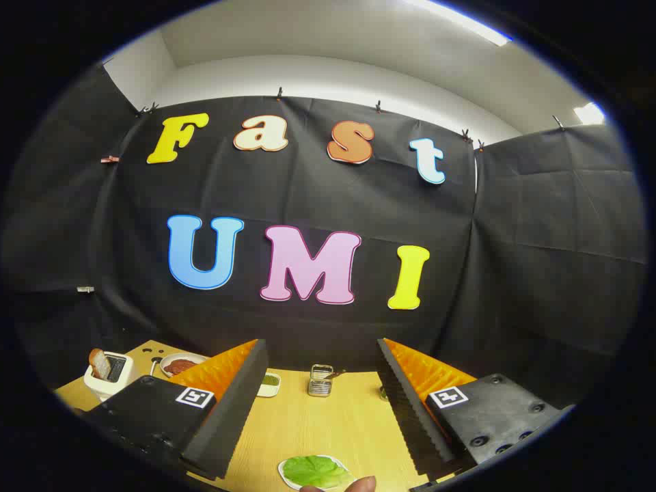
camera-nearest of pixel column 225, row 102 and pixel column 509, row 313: Pixel column 509, row 313.
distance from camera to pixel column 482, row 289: 840 mm.
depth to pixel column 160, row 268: 757 mm.
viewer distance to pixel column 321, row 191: 843 mm.
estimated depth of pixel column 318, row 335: 810 mm.
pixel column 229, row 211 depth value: 799 mm.
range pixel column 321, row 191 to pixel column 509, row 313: 995 mm.
